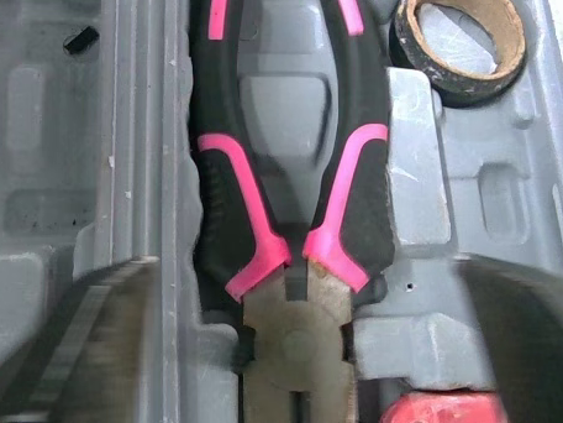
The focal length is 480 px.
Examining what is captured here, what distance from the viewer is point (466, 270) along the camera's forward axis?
99mm

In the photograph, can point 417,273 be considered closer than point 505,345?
No

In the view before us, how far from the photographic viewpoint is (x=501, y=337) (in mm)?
83

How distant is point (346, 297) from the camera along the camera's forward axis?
0.116m

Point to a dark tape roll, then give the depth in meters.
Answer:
(471, 85), 0.147 meters

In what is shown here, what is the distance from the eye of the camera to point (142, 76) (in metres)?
0.123

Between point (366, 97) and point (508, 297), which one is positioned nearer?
point (508, 297)

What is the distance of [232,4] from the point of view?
13.6 centimetres

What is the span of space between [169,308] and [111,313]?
0.041m

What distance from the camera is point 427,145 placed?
138 mm

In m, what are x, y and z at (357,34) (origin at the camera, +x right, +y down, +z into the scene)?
(0.021, -0.049, 0.137)

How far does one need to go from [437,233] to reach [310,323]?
0.044 metres

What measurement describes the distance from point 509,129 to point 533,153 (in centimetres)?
1.1

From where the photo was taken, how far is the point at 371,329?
11.9 centimetres

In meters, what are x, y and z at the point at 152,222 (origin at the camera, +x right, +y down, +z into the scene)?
(-0.031, 0.003, 0.114)

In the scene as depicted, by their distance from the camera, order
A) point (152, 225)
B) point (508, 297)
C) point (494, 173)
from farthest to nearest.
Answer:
point (494, 173) → point (152, 225) → point (508, 297)

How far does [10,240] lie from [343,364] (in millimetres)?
94

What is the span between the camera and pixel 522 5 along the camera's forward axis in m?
0.159
